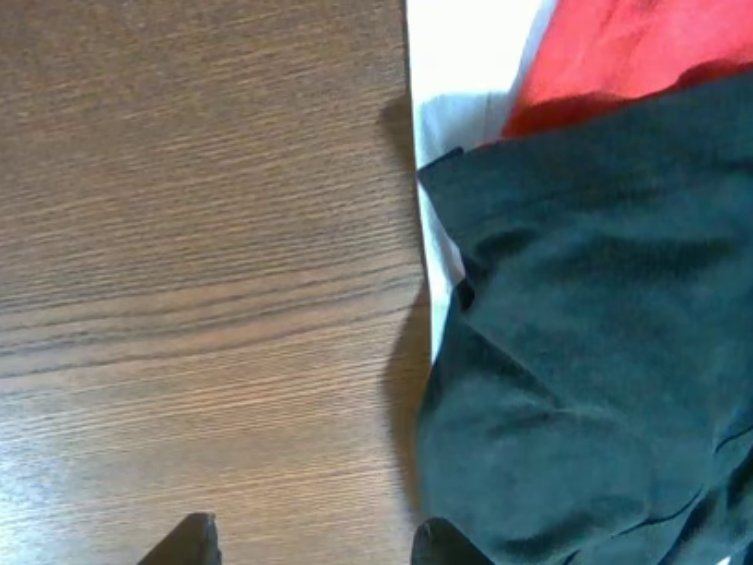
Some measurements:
gripper-frame in-plane fingertip move to the red garment at (652, 54): 10.6 cm to the right, 7.1 cm up.
horizontal and vertical gripper correction for the white sheet at (458, 96): 4.8 cm to the right, 5.8 cm up.
the dark garment at (615, 368) separation from fingertips: 15.2 cm.
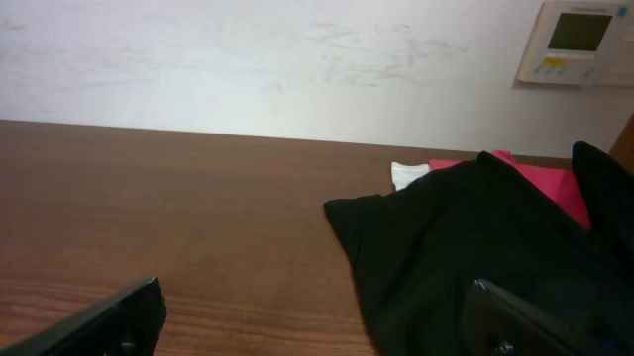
the black cloth at (475, 246) separation from fingertips: 31.7 cm.
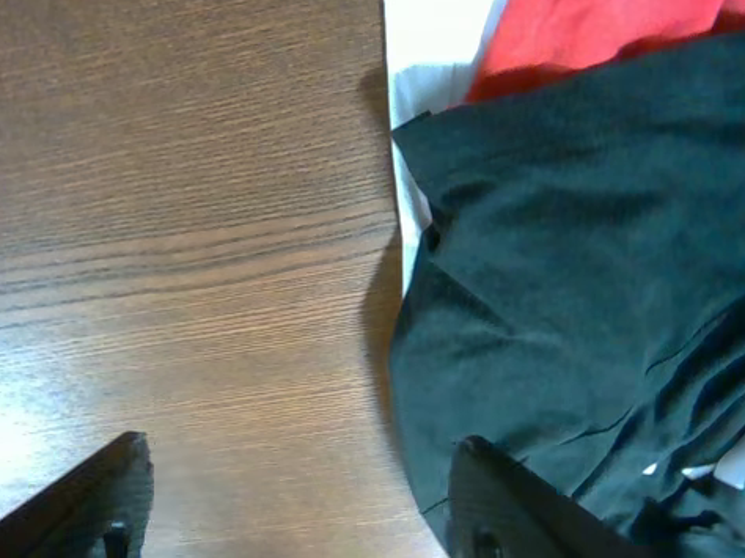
the red cloth at (588, 30) separation from fingertips: 18.5 cm.
